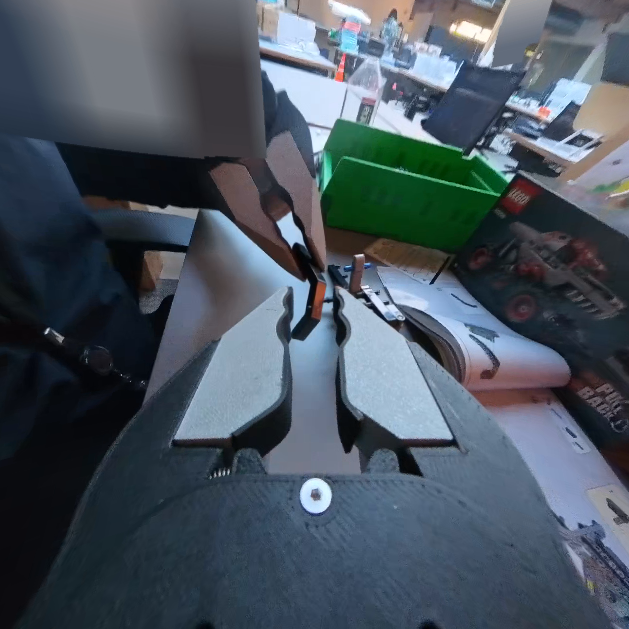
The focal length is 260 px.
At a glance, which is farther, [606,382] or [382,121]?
[382,121]

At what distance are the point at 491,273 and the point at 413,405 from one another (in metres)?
0.337

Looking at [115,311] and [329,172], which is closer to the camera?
[115,311]

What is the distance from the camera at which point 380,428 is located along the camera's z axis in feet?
0.217

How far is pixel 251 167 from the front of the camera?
20.1 centimetres

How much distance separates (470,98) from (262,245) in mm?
1838

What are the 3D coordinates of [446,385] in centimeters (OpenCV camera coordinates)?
(3.9, 2.1, 7.9)

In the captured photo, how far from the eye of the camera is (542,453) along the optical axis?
8.82 inches

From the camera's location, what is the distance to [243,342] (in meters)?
0.094

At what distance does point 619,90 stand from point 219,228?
228.5cm

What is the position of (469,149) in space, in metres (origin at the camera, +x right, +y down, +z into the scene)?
(0.805, -0.860, 1.373)

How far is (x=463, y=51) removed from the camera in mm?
4736

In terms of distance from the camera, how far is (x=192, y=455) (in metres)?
0.060

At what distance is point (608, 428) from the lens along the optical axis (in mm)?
233

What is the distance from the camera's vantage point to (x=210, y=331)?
0.241 m

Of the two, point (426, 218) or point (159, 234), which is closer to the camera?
point (426, 218)

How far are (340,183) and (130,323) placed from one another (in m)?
0.310

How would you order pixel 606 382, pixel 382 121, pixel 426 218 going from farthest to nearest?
1. pixel 382 121
2. pixel 426 218
3. pixel 606 382

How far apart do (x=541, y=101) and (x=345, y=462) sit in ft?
20.142

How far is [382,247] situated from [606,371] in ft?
0.902

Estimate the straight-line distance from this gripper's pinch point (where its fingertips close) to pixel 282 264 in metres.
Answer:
0.045

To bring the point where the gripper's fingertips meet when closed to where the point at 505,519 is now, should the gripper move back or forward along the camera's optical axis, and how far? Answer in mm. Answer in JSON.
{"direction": "back", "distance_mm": 103}

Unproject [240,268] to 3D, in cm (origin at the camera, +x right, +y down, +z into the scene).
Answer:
(-8.6, -5.4, 30.7)

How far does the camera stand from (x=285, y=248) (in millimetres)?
179

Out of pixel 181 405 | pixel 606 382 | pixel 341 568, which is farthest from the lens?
pixel 606 382

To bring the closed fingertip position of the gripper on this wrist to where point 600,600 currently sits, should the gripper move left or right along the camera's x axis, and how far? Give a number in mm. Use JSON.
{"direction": "right", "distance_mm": 179}

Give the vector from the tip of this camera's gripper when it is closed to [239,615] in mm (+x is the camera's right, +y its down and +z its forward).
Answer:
(-10, 56, -116)
